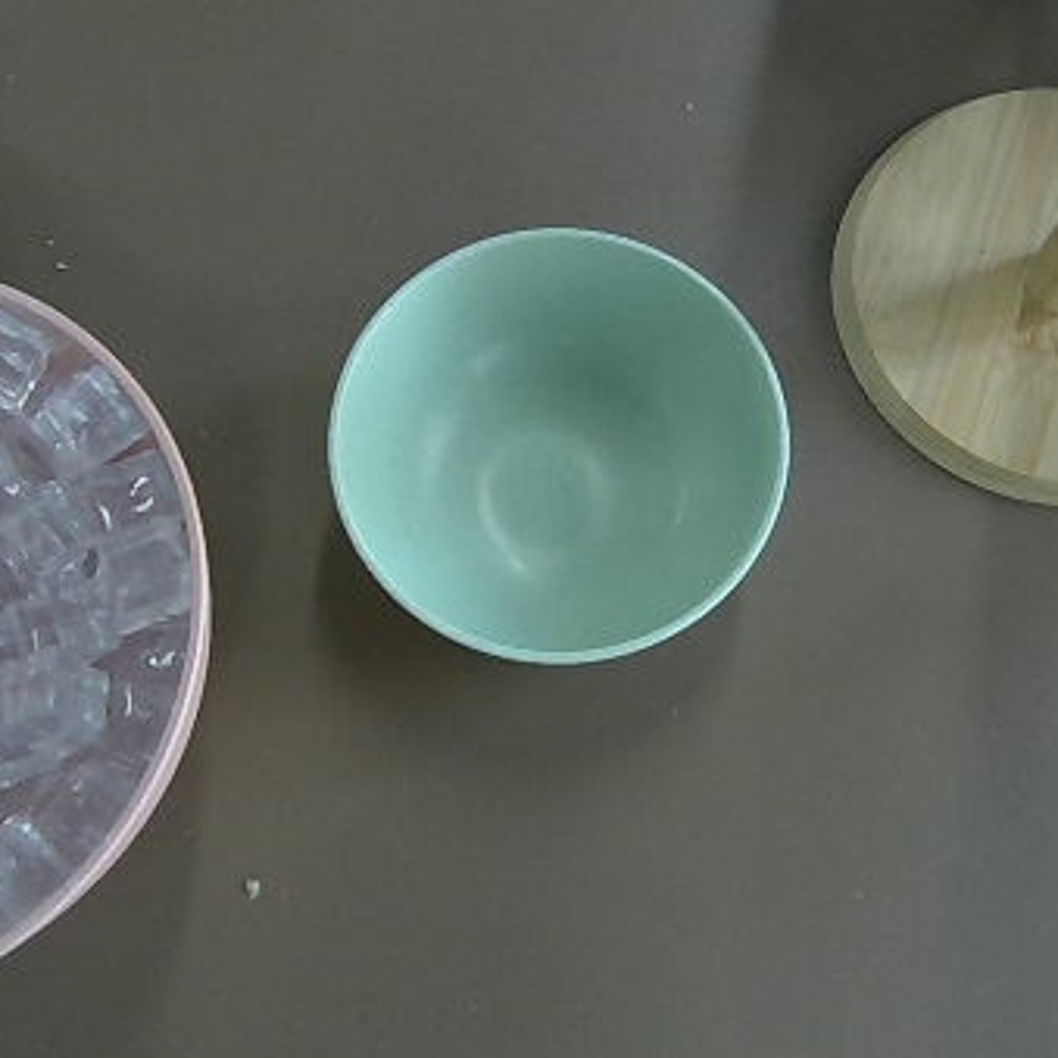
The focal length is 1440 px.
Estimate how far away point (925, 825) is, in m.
0.445
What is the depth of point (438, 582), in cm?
43.3
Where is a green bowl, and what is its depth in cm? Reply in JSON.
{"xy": [557, 413], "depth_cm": 46.7}
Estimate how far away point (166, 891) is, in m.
0.439
